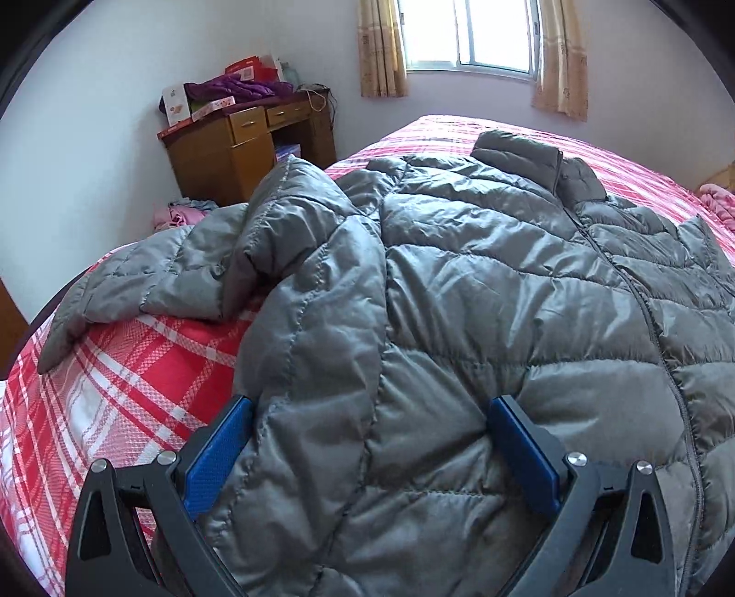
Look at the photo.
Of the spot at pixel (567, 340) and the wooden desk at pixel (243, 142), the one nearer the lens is the spot at pixel (567, 340).
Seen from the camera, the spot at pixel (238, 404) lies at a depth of 91 mm.
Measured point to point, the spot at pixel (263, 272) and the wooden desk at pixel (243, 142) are 1403 mm apart.
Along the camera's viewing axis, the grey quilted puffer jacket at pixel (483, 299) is 122 mm out.
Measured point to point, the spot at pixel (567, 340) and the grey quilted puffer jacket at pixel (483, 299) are 44 mm apart.
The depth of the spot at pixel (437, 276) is 135 mm.
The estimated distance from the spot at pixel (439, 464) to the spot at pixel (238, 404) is 72 mm.
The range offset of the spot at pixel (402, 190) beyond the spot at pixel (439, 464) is 130 mm.
